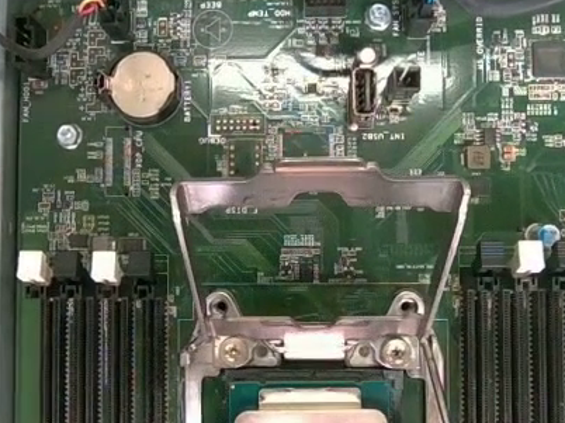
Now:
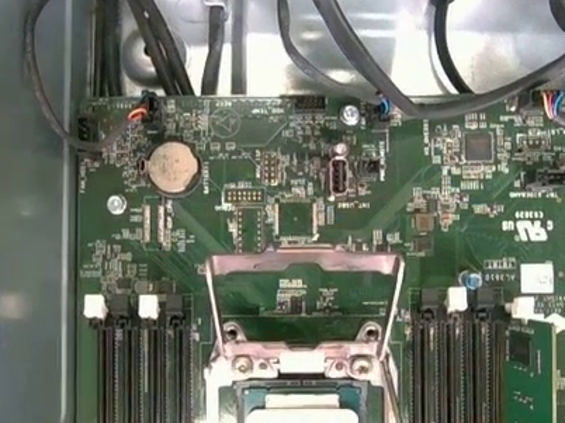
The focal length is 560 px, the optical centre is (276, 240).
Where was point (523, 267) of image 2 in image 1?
out of view
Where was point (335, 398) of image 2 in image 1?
[355, 394]
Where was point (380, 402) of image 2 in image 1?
[419, 400]
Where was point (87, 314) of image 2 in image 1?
[22, 276]
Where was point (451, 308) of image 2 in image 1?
[522, 269]
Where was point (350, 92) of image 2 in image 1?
out of view
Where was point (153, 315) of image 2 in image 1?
[111, 278]
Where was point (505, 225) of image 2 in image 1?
out of view
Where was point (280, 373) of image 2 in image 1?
[284, 359]
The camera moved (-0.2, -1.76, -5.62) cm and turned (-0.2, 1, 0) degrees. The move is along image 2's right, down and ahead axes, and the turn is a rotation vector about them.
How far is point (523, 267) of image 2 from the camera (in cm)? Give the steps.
In image 1: out of view, so can't triangulate
Estimated depth: about 22.2 cm
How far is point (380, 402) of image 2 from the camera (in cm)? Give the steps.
In image 1: (419, 400)
Lens distortion: small
Corrected for the turn = (419, 400) rotated by (0.2, -1, 0) degrees = (408, 397)
Parallax in x = 408 - 380 = 28 px
Pixels from centre = 408 - 276 = 132 px
Depth = (focal length * move right - pixels from centre * move ahead) / parallax = (560 * (-0.2) - 132 * (-5.62)) / 28 = (-112 - (-741.84)) / 28 = 629.84 / 28 = 22.5 cm
